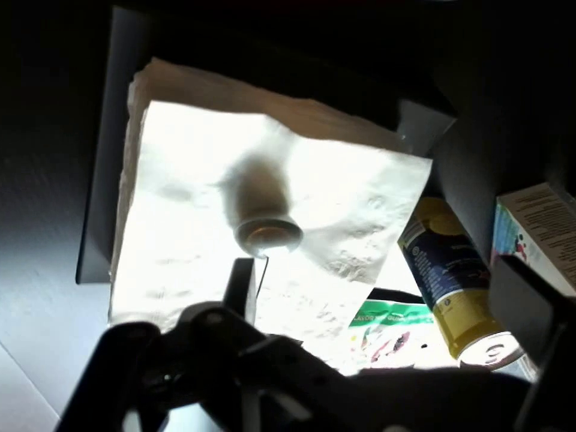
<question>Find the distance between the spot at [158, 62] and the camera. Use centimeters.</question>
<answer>23.4 cm</answer>
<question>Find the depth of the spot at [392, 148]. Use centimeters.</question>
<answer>24.9 cm</answer>
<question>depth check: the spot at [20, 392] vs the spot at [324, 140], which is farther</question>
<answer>the spot at [20, 392]</answer>
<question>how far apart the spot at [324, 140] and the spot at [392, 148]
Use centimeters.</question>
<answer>4.6 cm</answer>
